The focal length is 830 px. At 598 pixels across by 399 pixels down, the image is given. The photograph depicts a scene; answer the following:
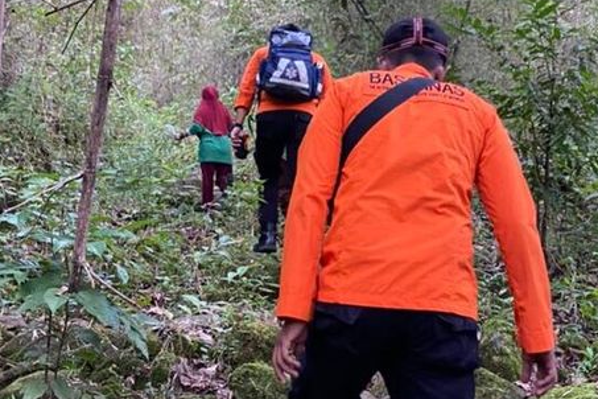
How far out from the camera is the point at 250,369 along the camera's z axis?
4.47m

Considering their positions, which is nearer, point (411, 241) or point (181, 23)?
point (411, 241)

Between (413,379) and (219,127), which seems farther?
(219,127)

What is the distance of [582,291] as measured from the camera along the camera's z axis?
575 centimetres

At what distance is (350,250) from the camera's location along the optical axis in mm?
2567

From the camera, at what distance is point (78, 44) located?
1012cm

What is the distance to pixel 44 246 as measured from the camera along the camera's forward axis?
5453 mm

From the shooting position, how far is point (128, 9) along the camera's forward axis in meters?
11.0

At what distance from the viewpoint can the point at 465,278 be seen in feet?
8.51

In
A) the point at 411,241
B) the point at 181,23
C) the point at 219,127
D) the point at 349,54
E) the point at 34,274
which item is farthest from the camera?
the point at 181,23

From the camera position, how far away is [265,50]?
613 cm

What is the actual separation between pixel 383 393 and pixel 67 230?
1.95m

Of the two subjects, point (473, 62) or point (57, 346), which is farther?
point (473, 62)

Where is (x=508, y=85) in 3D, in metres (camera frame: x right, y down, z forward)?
(2.42, -1.32, 9.47)

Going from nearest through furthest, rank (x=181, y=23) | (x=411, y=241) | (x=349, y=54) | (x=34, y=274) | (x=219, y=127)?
(x=411, y=241)
(x=34, y=274)
(x=219, y=127)
(x=349, y=54)
(x=181, y=23)

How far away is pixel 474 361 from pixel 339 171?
74 centimetres

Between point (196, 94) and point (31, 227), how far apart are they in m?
11.5

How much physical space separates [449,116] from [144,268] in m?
3.48

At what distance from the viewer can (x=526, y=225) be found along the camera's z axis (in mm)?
2679

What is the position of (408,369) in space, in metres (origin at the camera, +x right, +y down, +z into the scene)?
(0.34, 0.53, 2.59)

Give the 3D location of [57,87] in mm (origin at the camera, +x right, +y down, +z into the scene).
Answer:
(-2573, -1193, 8980)

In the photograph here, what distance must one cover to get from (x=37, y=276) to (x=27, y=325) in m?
1.10

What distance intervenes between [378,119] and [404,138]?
0.11 meters
